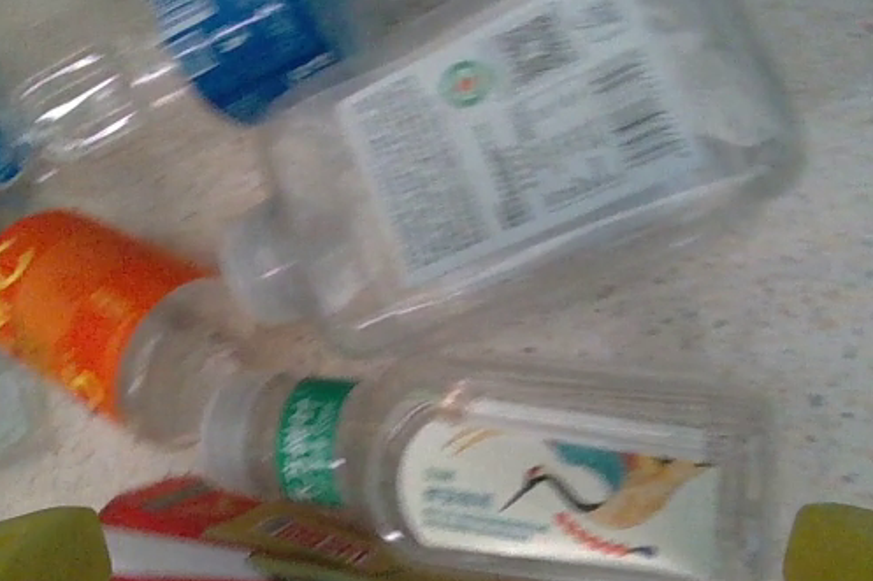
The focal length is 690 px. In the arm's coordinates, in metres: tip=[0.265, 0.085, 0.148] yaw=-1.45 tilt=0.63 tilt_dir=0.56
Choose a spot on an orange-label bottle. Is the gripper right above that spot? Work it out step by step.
Orange-label bottle: pixel (65, 286)
Spot straight below the gripper: (536, 457)
Offset right in the image ≈ -0.142 m
Offset up in the image ≈ 0.047 m
Image right, in the arm's axes = (cos(yaw), sin(yaw)) = (cos(-1.45), sin(-1.45)) = (0.121, -0.993)
Image up, in the arm's axes = (-sin(yaw), cos(yaw)) = (0.993, 0.121)
Move = offset right * image right + offset up * image up = -0.142 * (0.121, -0.993) + 0.047 * (0.993, 0.121) = (0.029, 0.147) m
New position = tip + move = (0.265, 0.085) + (0.029, 0.147) = (0.294, 0.232) m
Length of the move = sqrt(0.029^2 + 0.147^2) = 0.150 m
Lined up (within 0.02 m)? 0.150 >= 0.02, so no
